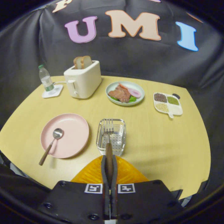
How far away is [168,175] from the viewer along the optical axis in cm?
24.4

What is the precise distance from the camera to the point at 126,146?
0.342m

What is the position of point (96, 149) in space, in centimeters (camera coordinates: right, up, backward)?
(-5.4, -15.2, -33.7)

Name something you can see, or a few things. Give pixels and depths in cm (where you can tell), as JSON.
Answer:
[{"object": "white divided tray", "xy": [168, 104], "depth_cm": 46.5}, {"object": "pink plate", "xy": [65, 135], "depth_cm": 37.3}, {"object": "wire cutlery holder", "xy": [111, 137]}, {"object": "spoon", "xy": [51, 145], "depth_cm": 31.6}, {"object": "white square coaster", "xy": [53, 91], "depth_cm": 57.8}, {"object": "cream toaster", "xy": [82, 79], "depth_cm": 43.3}]

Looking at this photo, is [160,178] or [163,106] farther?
[163,106]

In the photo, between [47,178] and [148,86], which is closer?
[47,178]

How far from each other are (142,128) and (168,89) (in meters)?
0.412

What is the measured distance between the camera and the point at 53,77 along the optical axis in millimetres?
794

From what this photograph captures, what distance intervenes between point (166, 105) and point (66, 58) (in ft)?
2.877

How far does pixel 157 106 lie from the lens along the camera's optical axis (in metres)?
0.458

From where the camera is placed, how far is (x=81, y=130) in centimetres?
38.7

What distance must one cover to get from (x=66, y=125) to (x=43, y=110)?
0.222 metres

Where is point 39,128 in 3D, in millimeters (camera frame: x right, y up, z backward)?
(-345, -89, -393)

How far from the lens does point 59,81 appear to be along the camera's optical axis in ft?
2.208

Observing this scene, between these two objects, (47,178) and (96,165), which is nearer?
(96,165)

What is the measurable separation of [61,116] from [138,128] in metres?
0.336

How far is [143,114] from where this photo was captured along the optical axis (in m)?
0.448

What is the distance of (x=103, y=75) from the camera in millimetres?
735
